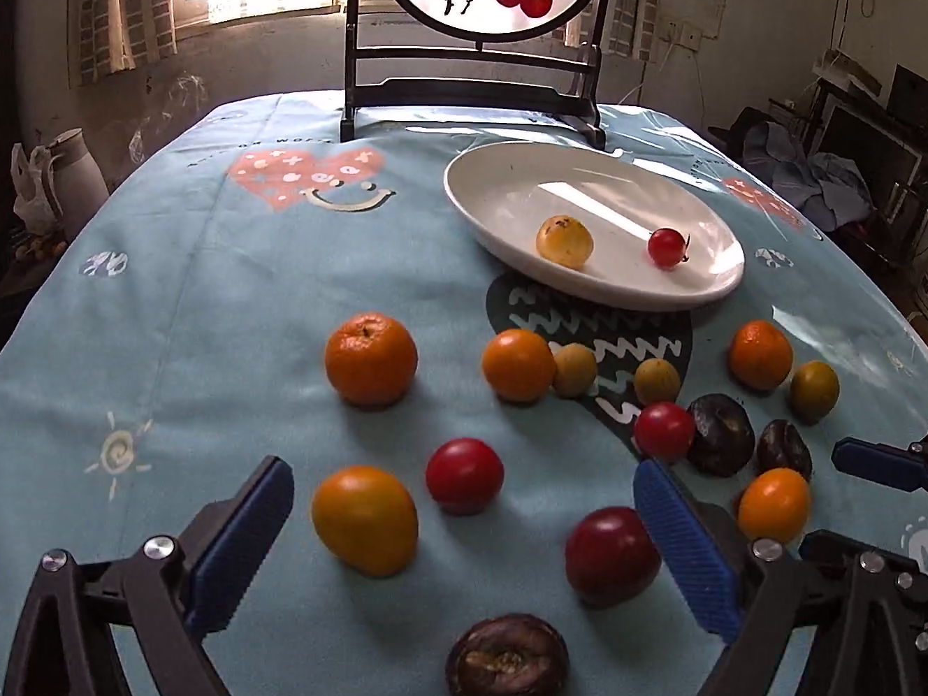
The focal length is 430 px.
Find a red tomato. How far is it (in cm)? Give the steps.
Position in the image: (463, 475)
Endpoints: (434, 501), (493, 450)
Size in pixels = √((493 - 434)² + (501 - 450)²) = 78 px
True size ≈ 3.0 cm
Distance from the camera = focal length × true size / size in pixels = 430 × 3.0 / 78 = 16.5 cm
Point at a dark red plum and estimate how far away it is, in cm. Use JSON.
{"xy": [613, 557], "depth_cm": 12.7}
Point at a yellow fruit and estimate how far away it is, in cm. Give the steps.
Position in the image: (564, 239)
Endpoints: (539, 228), (591, 254)
Size in pixels = √((591 - 539)² + (254 - 228)²) = 58 px
True size ≈ 3.9 cm
Distance from the camera = focal length × true size / size in pixels = 430 × 3.9 / 58 = 28.9 cm
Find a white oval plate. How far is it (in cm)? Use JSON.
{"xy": [518, 188], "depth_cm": 38.2}
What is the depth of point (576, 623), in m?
0.134
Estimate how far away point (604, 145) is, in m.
0.545
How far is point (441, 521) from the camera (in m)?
0.164
